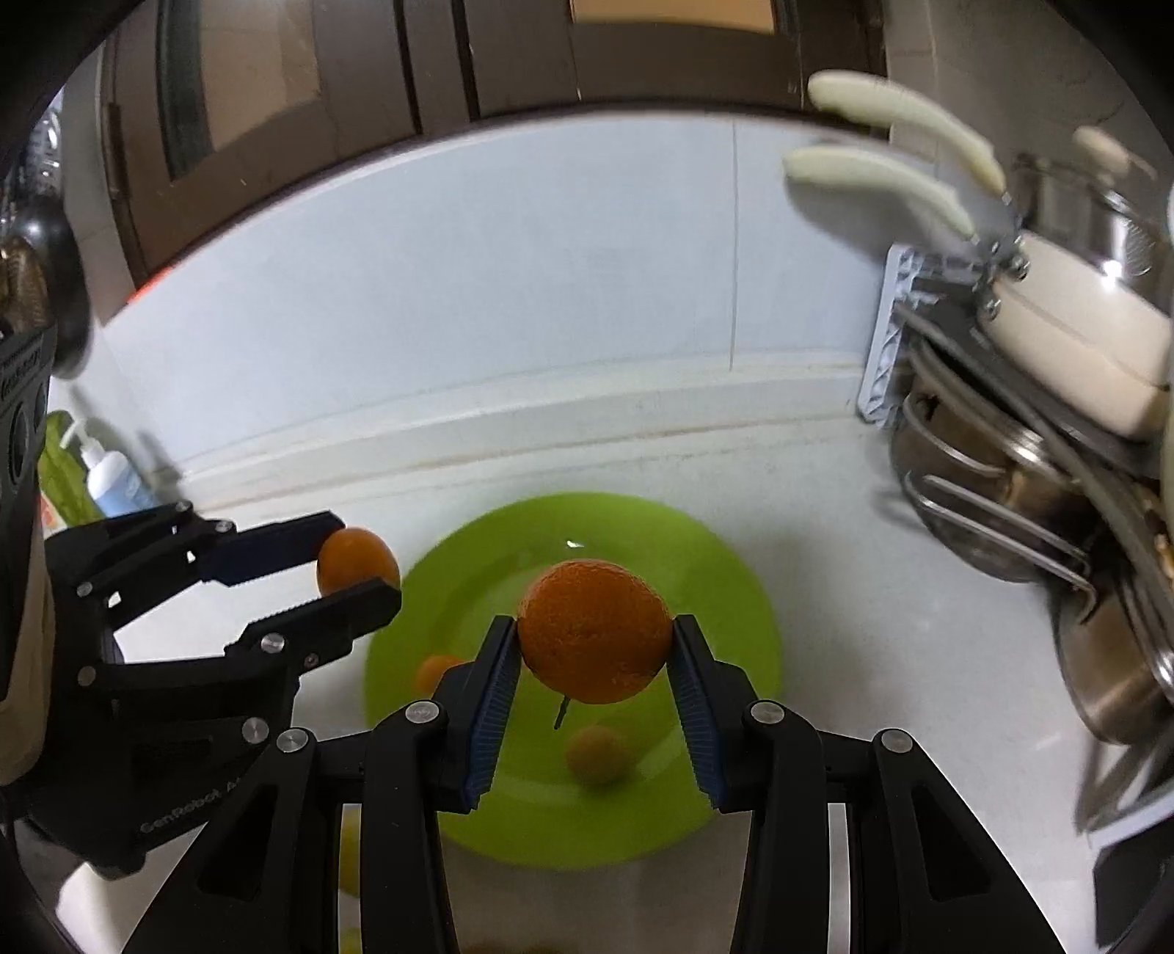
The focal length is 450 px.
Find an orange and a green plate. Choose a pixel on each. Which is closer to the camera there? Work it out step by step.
Orange: at (593, 627), depth ~ 10.4 cm
Green plate: at (540, 820), depth ~ 16.5 cm
Compare the depths: 10.4 < 16.5
Answer: orange
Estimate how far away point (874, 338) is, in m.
0.295
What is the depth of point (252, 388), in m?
0.307
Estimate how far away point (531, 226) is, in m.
0.258
